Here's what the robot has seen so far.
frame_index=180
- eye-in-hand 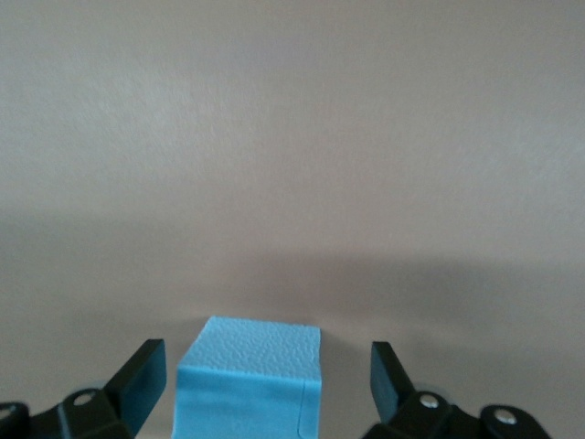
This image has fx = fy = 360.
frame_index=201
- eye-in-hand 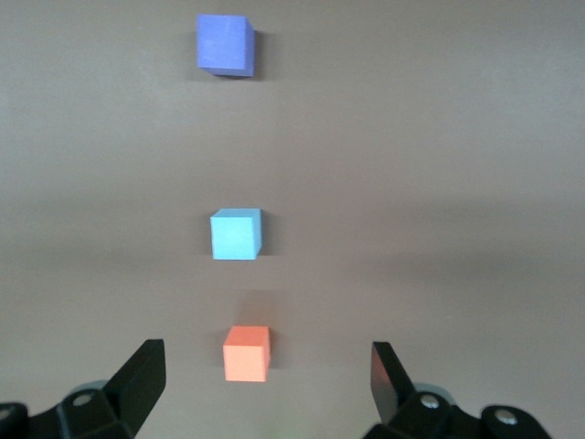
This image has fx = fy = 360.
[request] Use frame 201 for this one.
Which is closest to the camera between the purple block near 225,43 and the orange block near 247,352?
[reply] The purple block
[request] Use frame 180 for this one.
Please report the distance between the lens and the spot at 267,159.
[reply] 0.187 m
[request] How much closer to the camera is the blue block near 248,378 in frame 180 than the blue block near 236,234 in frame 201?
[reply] 0.345 m
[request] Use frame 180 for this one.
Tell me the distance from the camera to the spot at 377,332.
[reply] 0.191 m
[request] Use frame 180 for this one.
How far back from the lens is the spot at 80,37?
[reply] 0.185 m
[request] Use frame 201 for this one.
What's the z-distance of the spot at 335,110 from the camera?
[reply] 0.495 m
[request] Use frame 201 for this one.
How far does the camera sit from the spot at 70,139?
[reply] 0.527 m
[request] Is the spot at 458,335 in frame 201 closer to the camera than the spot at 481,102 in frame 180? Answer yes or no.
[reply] No
